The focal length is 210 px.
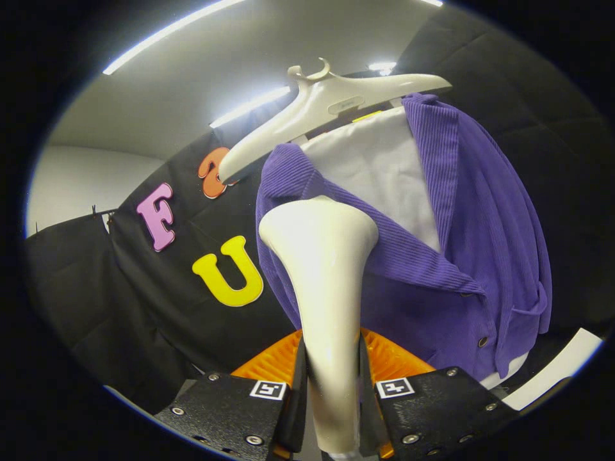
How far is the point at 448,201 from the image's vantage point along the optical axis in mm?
187

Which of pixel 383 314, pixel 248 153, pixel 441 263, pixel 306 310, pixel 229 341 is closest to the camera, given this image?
pixel 306 310

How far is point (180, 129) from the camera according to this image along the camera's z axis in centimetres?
198.5

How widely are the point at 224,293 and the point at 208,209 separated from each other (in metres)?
0.425

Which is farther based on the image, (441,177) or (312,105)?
(312,105)

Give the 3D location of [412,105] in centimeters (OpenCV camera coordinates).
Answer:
(12.2, -17.8, 18.8)

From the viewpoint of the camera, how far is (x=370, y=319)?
0.226 meters

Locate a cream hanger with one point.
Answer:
(324, 109)

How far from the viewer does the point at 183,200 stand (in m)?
0.854

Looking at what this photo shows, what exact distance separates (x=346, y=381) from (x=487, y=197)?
25.9cm

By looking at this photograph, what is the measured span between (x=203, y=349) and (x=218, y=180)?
0.932 m

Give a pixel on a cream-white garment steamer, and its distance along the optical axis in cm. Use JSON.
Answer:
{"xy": [324, 287], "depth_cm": 11.5}

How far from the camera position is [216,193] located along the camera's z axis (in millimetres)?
852

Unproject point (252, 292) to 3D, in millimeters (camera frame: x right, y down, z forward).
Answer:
(-235, 297, 828)

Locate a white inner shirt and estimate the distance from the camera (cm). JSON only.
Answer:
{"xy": [384, 173], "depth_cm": 22.4}

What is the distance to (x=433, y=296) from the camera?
0.672 feet

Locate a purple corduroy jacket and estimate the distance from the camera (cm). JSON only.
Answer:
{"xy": [478, 255], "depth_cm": 19.0}

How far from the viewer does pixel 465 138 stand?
0.177 metres

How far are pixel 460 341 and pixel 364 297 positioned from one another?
17.8cm

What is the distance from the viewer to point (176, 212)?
0.850 meters

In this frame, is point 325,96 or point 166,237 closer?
point 325,96
